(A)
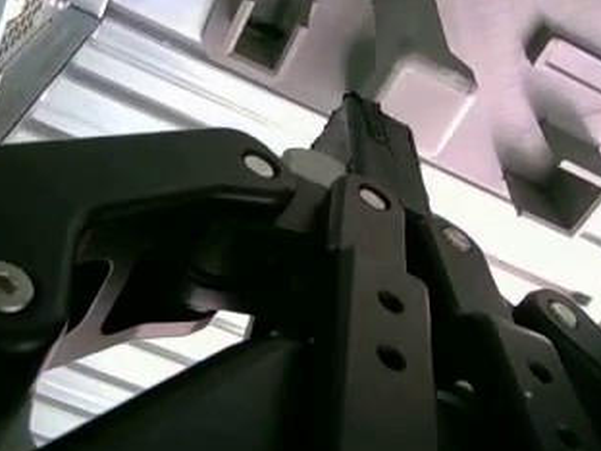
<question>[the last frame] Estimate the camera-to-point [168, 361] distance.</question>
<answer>49.4 cm.</answer>
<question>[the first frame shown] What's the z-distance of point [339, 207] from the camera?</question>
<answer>11.8 cm.</answer>
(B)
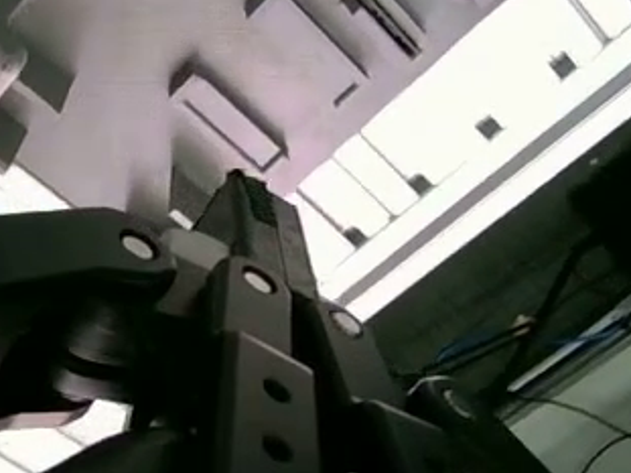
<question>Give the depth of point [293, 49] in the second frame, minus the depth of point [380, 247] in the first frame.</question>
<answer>22.7 cm.</answer>
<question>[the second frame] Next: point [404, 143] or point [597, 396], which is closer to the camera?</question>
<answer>Point [404, 143].</answer>
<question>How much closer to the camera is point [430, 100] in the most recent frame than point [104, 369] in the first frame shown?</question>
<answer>12.7 cm.</answer>
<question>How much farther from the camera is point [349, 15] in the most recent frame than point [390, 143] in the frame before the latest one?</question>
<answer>18.2 cm.</answer>
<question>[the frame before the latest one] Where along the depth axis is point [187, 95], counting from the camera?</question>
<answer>39.0 cm.</answer>
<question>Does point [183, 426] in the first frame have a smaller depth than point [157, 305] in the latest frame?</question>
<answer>Yes.</answer>
